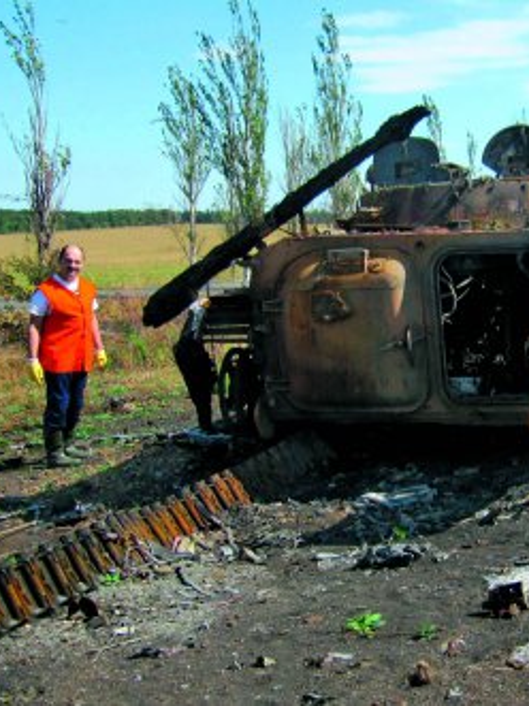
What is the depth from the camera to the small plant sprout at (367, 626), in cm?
521.9
